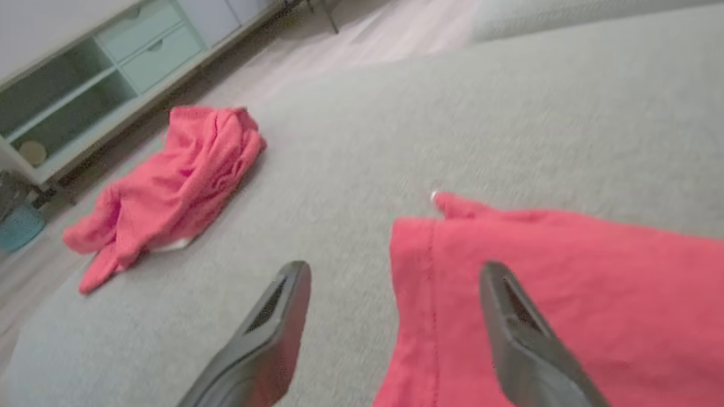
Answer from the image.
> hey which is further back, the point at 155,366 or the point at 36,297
The point at 36,297.
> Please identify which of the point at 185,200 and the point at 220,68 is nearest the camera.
The point at 185,200.
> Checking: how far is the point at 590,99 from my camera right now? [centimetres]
26 cm.
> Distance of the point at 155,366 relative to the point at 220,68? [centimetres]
259 cm.
